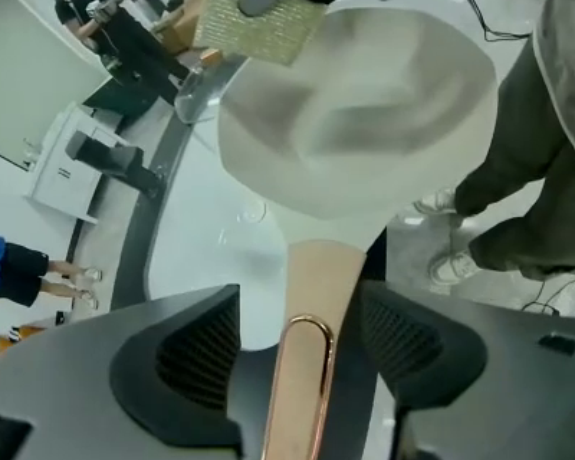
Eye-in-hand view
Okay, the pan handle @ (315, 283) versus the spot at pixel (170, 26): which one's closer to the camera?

the pan handle @ (315, 283)

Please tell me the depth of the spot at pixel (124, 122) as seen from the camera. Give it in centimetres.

232.5 cm

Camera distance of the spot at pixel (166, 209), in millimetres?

391 mm

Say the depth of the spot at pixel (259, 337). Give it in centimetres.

27.0 cm

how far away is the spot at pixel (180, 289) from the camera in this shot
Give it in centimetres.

34.6 cm

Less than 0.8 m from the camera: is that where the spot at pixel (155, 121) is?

no

